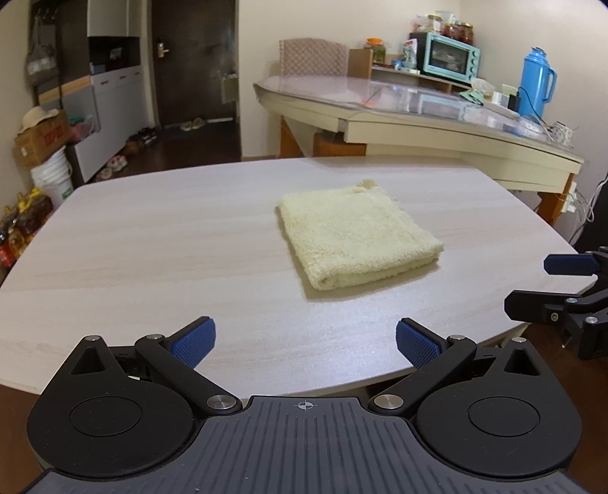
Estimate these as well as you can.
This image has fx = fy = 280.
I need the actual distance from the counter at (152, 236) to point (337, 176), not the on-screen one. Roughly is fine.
Roughly 0.27 metres.
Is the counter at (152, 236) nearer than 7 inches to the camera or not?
No.
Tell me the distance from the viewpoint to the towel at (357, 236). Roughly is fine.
0.27 metres or so.
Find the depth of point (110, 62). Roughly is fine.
Roughly 2.03 metres.
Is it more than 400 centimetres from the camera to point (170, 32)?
No.
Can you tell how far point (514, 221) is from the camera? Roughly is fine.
About 0.35 metres from the camera.
